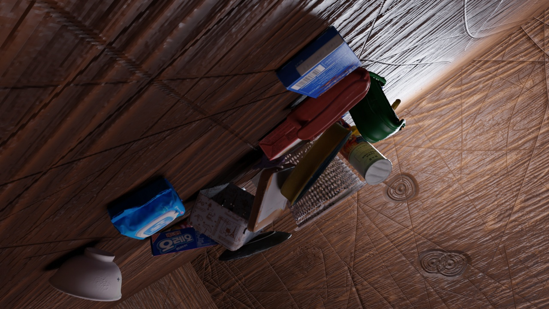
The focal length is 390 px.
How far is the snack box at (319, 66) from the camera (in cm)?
51.6
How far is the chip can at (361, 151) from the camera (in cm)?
96.1
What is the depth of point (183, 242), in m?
0.945
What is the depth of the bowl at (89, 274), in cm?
66.4
